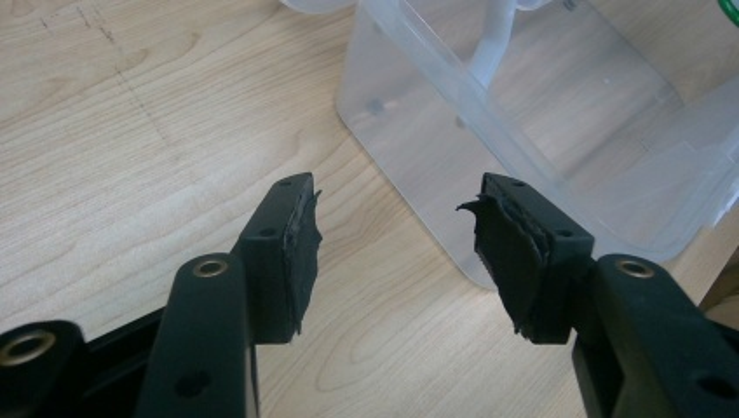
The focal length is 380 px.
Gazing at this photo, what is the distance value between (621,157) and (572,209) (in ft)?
0.723

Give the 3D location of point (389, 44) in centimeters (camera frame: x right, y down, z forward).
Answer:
(1.0, -7.9, 18.0)

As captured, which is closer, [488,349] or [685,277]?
[488,349]

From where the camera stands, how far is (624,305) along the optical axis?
0.062m

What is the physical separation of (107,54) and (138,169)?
0.268 feet

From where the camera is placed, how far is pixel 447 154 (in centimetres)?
19.0

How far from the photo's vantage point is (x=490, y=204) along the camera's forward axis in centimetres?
10.3

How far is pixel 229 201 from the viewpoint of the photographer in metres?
0.215

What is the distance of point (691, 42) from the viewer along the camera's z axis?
39.4 cm

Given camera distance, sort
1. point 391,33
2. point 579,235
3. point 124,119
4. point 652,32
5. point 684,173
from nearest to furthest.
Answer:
point 579,235 → point 391,33 → point 684,173 → point 124,119 → point 652,32

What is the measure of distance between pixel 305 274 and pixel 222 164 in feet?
0.501

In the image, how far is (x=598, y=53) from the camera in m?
0.347

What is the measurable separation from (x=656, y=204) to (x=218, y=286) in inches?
8.49

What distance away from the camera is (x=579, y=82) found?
0.326 m

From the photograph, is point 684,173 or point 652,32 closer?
point 684,173

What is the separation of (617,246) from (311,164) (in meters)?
0.167

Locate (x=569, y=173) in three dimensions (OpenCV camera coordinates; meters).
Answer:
(0.151, -0.027, 0.285)

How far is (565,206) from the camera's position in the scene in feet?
0.449

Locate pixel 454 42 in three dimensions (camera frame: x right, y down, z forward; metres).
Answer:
(0.068, -0.135, 0.305)

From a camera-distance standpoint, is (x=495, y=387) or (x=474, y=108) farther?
(x=495, y=387)

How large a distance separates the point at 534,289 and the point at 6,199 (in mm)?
244

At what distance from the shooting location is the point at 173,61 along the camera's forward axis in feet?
0.783

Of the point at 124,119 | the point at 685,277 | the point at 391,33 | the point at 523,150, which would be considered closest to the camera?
the point at 523,150
